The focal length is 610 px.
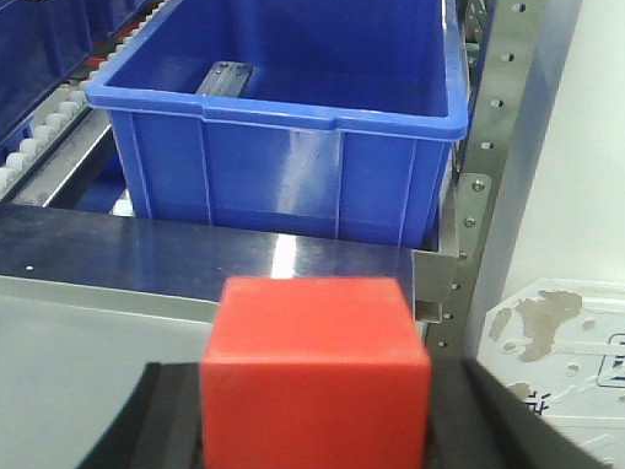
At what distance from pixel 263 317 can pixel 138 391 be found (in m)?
0.026

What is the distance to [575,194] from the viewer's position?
2.595 ft

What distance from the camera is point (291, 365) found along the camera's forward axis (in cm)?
8.5

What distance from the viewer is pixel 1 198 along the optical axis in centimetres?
68.6

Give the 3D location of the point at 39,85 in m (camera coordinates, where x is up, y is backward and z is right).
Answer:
(0.208, -0.852, -0.380)

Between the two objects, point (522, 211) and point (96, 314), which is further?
point (522, 211)

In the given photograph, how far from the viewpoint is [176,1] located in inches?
29.23

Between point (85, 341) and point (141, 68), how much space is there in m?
0.314

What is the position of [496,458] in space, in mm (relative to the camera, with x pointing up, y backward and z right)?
(-31, -84, 25)

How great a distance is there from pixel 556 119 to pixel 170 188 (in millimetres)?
472

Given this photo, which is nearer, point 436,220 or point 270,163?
point 270,163

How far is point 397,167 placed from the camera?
1.875ft

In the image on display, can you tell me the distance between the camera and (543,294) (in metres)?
0.852

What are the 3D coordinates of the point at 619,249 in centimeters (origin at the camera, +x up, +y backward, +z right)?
(-2.1, -82.1, 41.1)

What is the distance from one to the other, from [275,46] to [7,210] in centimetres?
50.2

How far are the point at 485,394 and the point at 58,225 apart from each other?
59.0 cm

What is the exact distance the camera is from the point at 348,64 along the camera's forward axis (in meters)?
0.964

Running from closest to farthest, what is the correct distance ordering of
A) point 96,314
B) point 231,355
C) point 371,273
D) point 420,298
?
point 231,355
point 96,314
point 371,273
point 420,298

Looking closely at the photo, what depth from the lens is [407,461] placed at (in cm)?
8.6

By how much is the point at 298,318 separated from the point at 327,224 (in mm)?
530

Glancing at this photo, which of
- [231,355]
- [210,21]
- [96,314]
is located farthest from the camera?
[210,21]

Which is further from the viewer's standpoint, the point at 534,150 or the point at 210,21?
the point at 210,21

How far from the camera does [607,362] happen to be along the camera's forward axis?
0.897 metres
